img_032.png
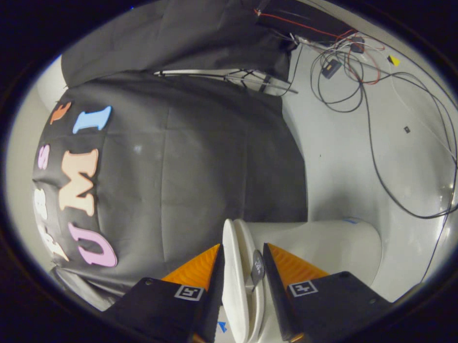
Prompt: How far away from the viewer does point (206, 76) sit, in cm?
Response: 70.8

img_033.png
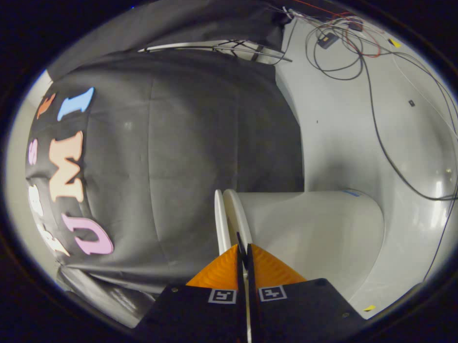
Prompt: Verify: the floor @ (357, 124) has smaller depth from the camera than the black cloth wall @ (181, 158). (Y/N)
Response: Y

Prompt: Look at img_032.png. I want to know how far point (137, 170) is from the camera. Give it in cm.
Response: 53.5

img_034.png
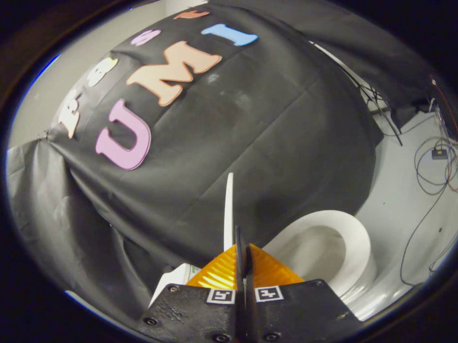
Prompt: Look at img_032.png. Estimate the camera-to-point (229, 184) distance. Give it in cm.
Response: 55.1

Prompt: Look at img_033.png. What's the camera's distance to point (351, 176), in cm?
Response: 28.3

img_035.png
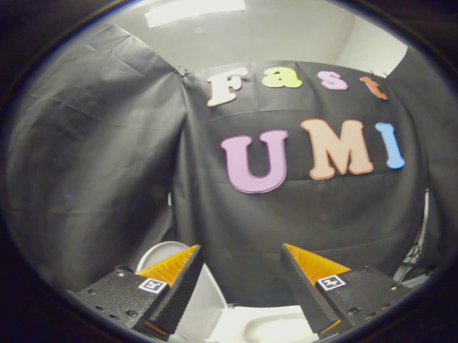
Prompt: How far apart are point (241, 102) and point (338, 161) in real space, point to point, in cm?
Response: 55.0

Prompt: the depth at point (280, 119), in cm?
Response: 62.9

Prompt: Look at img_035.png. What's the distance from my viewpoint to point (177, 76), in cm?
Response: 86.3

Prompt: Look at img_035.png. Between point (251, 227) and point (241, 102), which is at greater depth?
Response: point (241, 102)

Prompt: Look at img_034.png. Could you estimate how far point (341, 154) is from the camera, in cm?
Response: 47.8

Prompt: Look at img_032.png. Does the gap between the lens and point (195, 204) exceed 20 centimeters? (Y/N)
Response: Y

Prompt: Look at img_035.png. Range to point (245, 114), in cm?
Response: 68.5

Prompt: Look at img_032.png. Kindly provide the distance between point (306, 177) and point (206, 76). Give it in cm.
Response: 77.2

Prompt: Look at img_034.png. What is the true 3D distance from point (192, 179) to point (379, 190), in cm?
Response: 77.0

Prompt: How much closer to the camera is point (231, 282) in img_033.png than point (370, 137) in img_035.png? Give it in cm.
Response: 41.3

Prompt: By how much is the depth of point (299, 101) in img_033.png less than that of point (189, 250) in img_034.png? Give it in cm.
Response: 8.2

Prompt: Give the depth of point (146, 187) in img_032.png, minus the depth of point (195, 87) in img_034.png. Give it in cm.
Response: 7.4

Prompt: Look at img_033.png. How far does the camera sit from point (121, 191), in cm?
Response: 49.0

